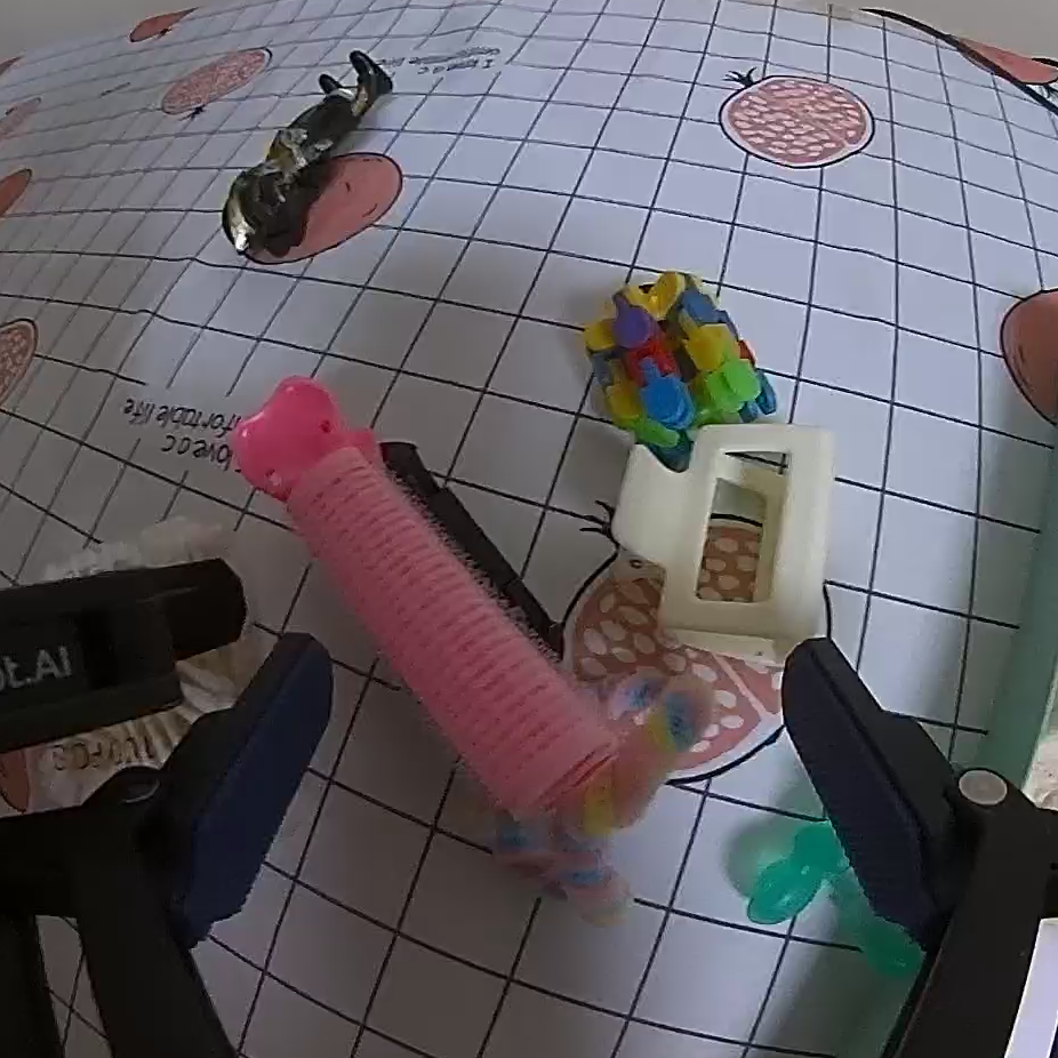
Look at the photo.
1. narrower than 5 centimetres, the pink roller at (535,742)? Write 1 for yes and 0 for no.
1
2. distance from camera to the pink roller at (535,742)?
10.6 centimetres
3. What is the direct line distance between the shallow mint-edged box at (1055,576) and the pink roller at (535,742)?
13.2 centimetres
